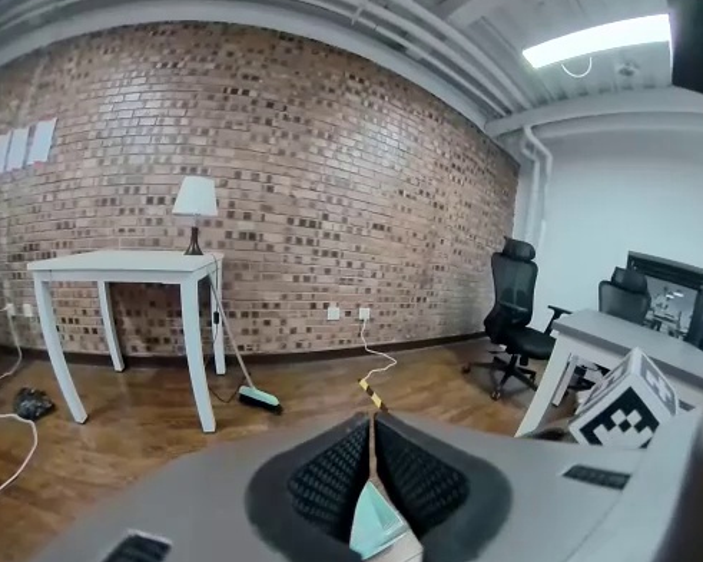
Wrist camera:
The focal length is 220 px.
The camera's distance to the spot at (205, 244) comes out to 111.3 centimetres.
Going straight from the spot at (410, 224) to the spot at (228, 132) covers 136.8 centimetres.
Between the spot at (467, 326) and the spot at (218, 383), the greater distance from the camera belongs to the spot at (467, 326).
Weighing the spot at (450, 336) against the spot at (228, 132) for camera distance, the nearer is the spot at (228, 132).
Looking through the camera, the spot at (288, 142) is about 119.3 centimetres away.
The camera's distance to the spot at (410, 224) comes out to 164.5 centimetres.
